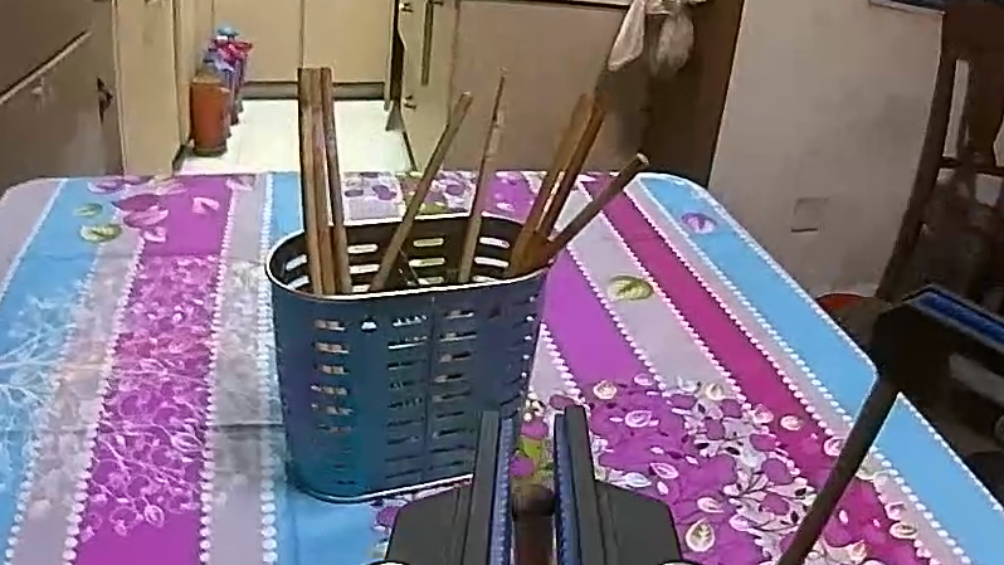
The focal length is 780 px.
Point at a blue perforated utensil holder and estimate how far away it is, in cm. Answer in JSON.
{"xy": [386, 384], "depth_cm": 39.1}
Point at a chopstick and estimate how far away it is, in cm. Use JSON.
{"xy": [469, 242], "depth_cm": 44.1}
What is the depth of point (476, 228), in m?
0.442
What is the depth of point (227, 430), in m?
0.454
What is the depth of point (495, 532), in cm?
8.8
